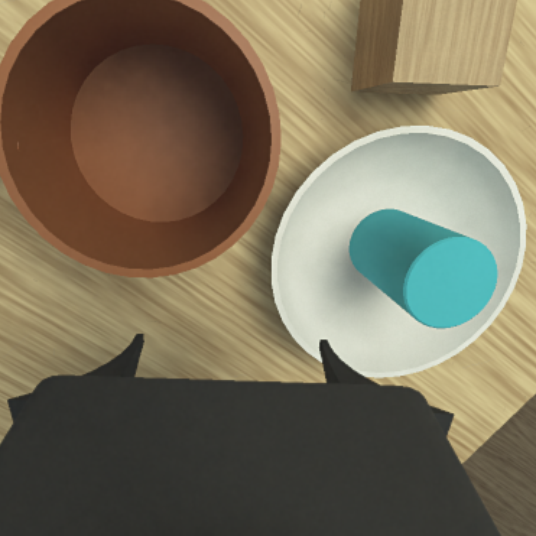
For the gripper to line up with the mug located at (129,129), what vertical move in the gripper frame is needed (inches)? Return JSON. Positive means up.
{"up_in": 2.5}
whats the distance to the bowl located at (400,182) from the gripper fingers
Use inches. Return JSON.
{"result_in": 4.9}
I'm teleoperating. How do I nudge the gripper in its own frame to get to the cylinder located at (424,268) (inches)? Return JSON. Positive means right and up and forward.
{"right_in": 2.9, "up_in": 0.8, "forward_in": 0.8}
